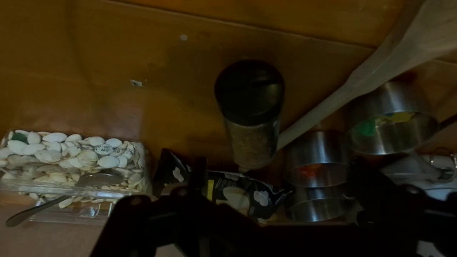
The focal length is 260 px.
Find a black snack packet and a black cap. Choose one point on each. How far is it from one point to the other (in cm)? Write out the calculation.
Black snack packet: at (252, 196), depth ≈ 31.3 cm
Black cap: at (250, 81), depth ≈ 16.3 cm
Offset across the image ≈ 11.1 cm
Depth offset = 31.3 - 16.3 = 15.0 cm
Distance = sqrt(offset across the image^2 + depth offset^2) = sqrt(11.1^2 + 15.0^2) = 18.7 cm
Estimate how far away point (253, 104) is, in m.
0.157
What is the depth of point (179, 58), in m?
0.176
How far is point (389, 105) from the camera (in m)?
0.178
